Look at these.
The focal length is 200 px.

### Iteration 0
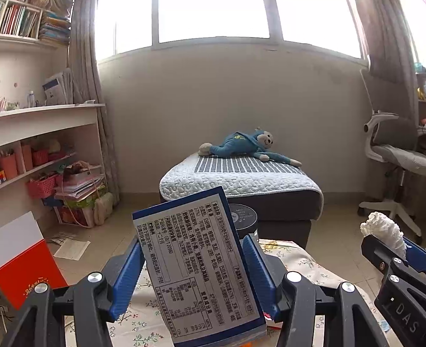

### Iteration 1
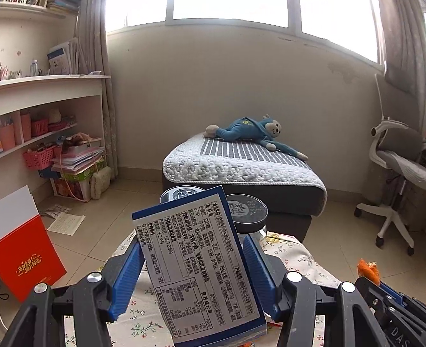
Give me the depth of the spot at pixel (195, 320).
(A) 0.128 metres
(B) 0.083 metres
B
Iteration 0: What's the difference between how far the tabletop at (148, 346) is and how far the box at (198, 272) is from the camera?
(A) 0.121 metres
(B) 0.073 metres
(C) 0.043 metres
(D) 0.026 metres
A
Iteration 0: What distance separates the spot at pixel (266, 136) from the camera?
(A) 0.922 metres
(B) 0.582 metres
A
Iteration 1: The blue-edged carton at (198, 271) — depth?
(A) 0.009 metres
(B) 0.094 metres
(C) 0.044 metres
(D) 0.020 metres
B
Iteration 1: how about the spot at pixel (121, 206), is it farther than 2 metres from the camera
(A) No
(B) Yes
A
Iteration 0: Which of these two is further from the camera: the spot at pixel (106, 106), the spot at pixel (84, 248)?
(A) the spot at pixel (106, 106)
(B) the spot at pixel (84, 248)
A
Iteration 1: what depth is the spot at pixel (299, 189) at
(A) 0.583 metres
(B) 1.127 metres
A
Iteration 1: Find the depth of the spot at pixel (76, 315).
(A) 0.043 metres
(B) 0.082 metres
A
